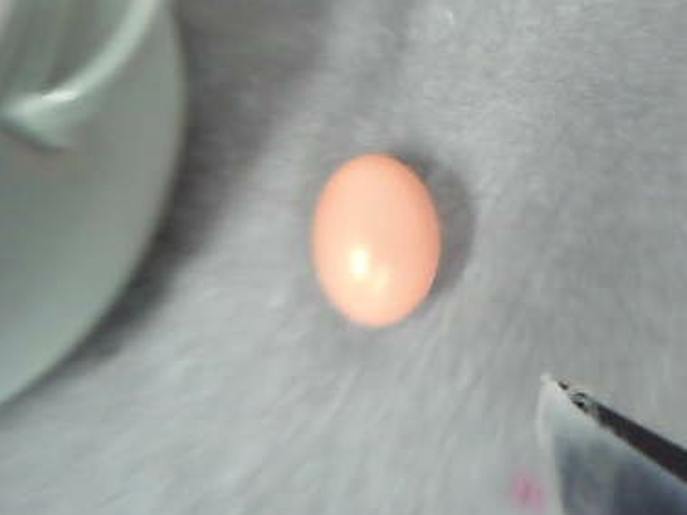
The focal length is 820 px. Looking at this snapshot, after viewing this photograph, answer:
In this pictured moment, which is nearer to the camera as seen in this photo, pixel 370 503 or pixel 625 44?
pixel 370 503

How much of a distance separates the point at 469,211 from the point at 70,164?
14.2 centimetres

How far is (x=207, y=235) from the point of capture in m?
0.321

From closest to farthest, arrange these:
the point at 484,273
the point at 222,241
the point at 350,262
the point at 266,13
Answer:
the point at 350,262 → the point at 484,273 → the point at 222,241 → the point at 266,13

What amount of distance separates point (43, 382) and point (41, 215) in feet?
0.348

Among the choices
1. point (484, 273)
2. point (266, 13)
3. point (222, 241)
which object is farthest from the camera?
point (266, 13)

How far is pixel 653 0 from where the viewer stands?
12.21 inches

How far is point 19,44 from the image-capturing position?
21.1 cm

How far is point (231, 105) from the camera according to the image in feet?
1.095

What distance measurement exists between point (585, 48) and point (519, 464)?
0.151 m

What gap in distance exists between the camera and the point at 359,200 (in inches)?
10.82

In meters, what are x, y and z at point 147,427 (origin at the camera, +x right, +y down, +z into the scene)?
(-0.073, 0.063, 0.303)

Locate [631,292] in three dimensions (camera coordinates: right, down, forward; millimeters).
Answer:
(95, 11, 284)

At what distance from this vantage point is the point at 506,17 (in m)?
0.320

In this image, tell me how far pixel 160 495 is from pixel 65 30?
0.545ft

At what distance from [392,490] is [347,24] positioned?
18.1cm

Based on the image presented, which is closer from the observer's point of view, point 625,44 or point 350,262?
point 350,262

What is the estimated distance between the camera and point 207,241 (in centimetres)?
32.0

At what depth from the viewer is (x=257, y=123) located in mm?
329

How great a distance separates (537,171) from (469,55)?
54 millimetres

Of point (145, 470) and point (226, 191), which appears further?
point (226, 191)

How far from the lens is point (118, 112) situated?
0.251 m

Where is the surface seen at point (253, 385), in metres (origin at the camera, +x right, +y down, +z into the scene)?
(-0.033, 0.047, 0.301)
